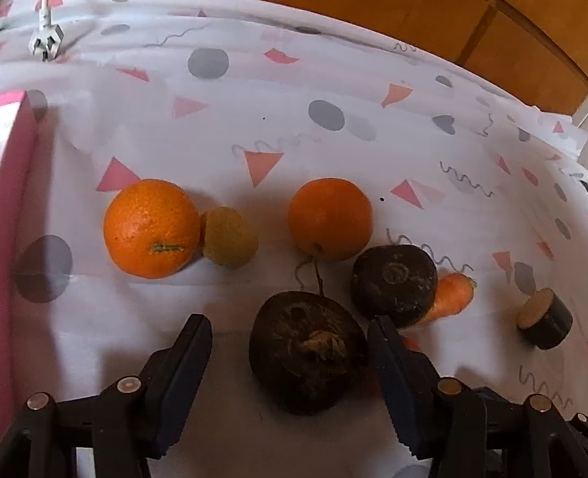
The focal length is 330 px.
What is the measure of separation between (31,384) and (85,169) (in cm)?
11.1

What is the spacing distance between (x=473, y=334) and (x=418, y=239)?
0.227 ft

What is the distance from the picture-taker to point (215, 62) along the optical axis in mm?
215

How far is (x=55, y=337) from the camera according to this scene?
97 mm

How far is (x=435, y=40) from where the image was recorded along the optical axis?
1.220 ft

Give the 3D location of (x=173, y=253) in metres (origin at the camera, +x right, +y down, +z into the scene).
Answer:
(-0.044, 0.006, 0.115)

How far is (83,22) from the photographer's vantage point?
23.7 centimetres

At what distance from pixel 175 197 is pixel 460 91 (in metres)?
0.422

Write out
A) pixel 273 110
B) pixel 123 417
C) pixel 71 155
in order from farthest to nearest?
pixel 273 110, pixel 71 155, pixel 123 417

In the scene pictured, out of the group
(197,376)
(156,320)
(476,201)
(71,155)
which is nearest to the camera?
(197,376)

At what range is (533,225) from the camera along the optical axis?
0.872ft

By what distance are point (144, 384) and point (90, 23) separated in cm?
35.7

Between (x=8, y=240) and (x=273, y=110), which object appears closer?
(x=8, y=240)

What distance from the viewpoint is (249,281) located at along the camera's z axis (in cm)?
14.4

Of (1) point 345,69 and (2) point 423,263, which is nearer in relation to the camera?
(2) point 423,263

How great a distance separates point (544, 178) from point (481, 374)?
343 millimetres

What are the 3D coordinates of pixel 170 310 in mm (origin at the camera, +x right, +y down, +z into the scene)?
(-50, 29, 123)

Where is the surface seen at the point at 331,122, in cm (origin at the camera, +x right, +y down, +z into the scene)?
(2.9, -8.8, 23.9)

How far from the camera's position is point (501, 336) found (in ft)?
0.565

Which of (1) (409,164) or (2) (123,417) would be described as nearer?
(2) (123,417)

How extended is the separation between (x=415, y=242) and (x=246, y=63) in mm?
177

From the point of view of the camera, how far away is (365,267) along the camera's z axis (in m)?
0.147

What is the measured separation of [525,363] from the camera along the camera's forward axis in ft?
0.542
